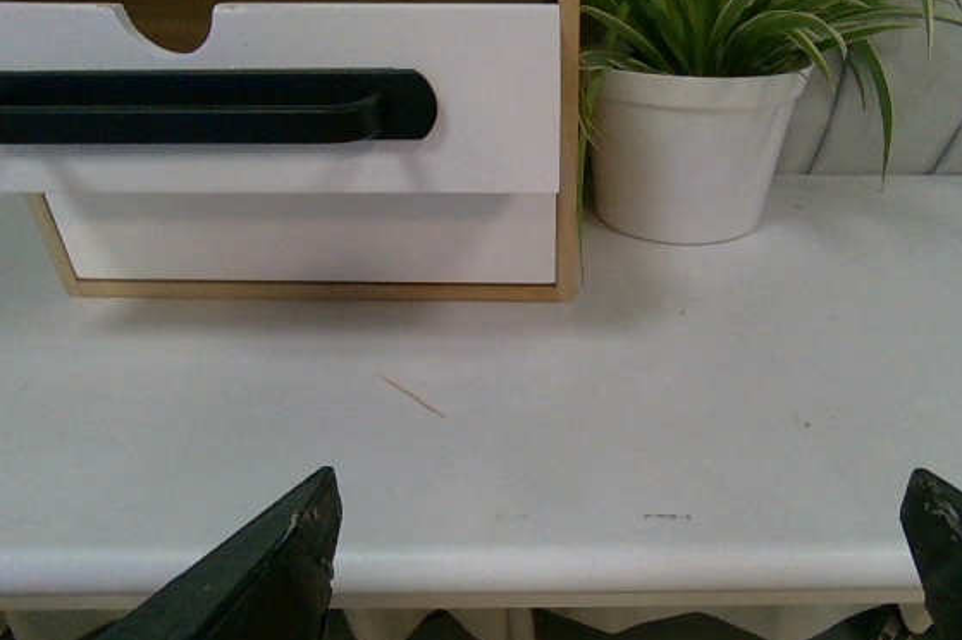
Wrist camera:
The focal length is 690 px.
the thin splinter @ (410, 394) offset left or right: left by 0.086 meters
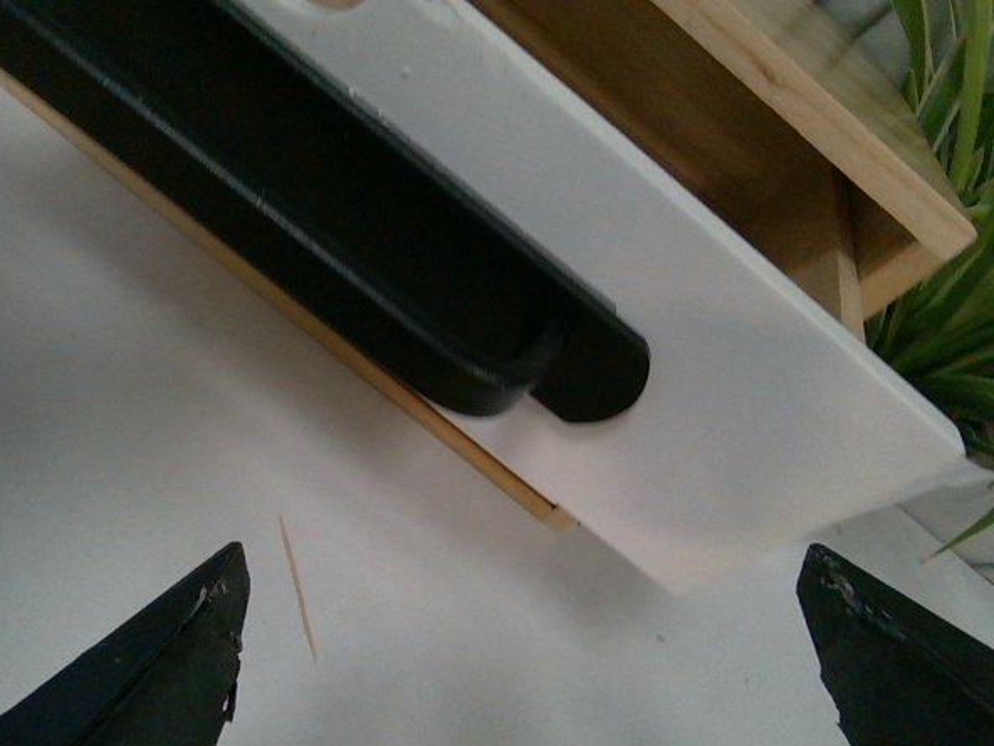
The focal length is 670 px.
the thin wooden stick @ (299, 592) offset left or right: left by 0.067 meters
